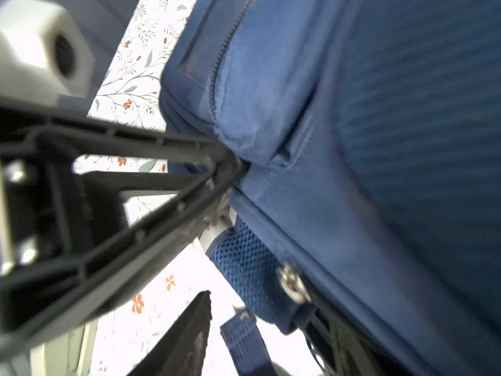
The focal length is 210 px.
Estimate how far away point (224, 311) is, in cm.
17.7
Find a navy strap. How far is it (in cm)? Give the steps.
Pixel: (248, 363)
Edges: (230, 354), (263, 341)
Span in pixels = sqrt((263 - 230)^2 + (354 - 341)^2) = 35 px
True span: about 2.4 cm
Depth = focal length * true span / span in pixels = 210 * 2.4 / 35 = 14.4 cm
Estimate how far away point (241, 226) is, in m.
0.109
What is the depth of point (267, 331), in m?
0.161
